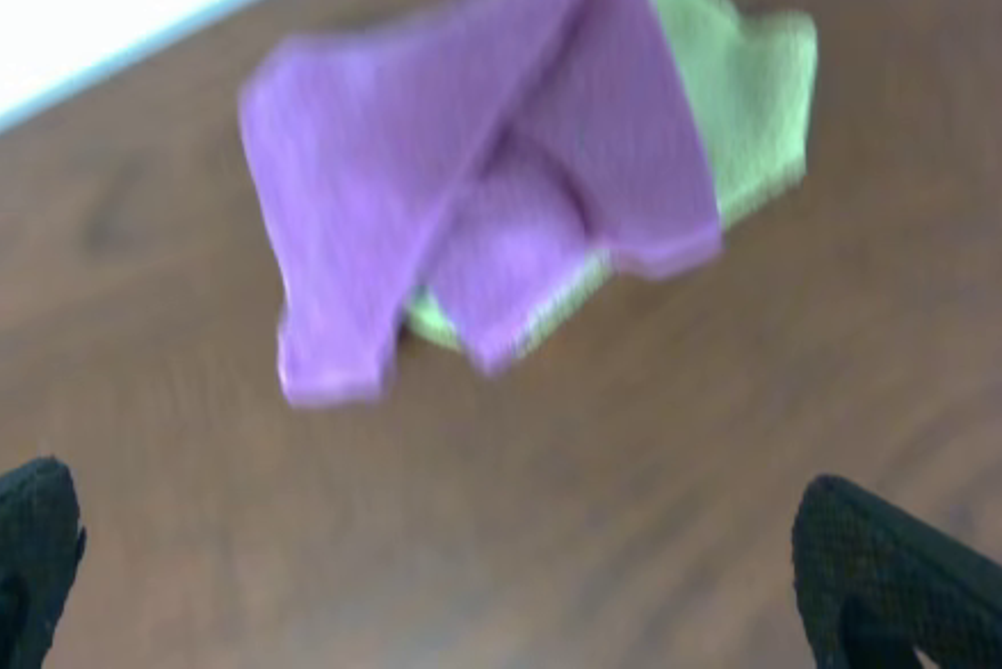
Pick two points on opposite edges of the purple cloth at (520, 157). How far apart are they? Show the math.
True span ≈ 16.9 cm
Edges: (274, 246), (684, 98)
Span in the image = √((684 - 274)² + (246 - 98)²) = 436 px
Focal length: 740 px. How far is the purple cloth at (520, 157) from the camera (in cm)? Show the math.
Distance from the camera = focal length · true span / span in the image = 740 · 16.9 / 436 = 28.7 cm
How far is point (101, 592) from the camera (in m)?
0.307
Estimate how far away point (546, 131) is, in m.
0.261
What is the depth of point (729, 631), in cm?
25.0
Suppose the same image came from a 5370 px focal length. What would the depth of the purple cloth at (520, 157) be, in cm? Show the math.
Distance from the camera = focal length · true span / span in the image = 5370 · 16.9 / 436 = 208.1 cm
